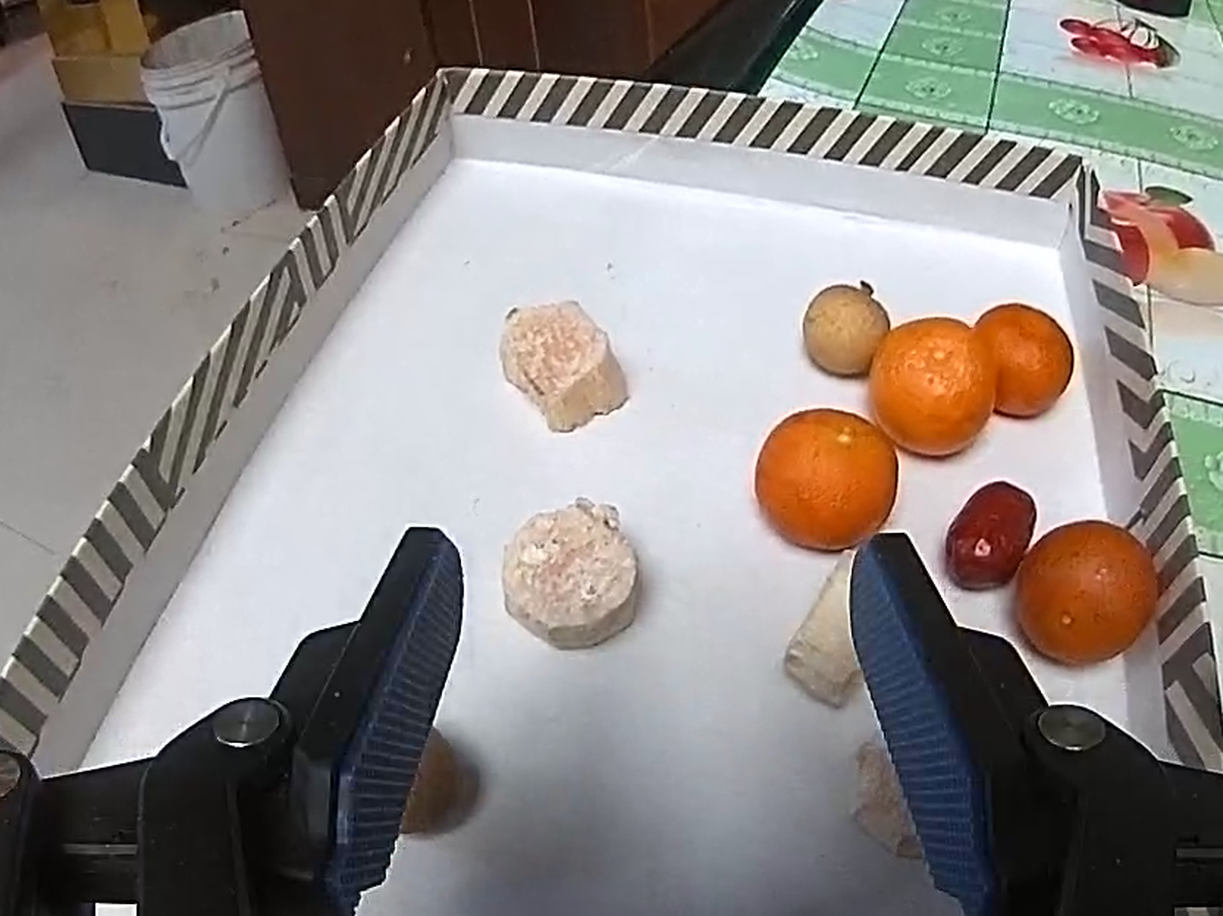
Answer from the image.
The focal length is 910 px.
**Question:** To move the small orange at (822,476) onto the spot where the light brown round fruit at (847,323) is, which way and how far in camera left/right, up/down and forward/back? I need it in millimetres. Use signs: + is right and down and forward. Format: JSON
**Answer:** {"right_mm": 14, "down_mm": -33, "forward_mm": 40}

**Question:** Is the small orange at (822,476) thinner than 58 millimetres across? Format: JSON
**Answer:** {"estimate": true}

